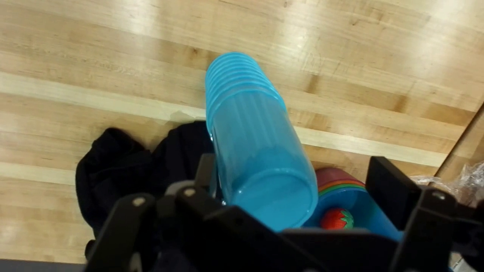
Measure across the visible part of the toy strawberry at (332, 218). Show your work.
Real size ~ 4.8 cm
Opposite edges: (320, 219), (352, 217)
Size in pixels = sqrt((352 - 320)**2 + (219 - 217)**2) = 32 px
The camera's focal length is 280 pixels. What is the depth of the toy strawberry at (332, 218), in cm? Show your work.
Depth = focal length * real size / size in pixels = 280 * 4.8 / 32 = 42.0 cm
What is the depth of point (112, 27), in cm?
31.5
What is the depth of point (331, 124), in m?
0.41
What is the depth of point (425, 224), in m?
0.09
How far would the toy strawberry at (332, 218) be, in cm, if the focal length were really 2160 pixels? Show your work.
Depth = focal length * real size / size in pixels = 2160 * 4.8 / 32 = 324.0 cm
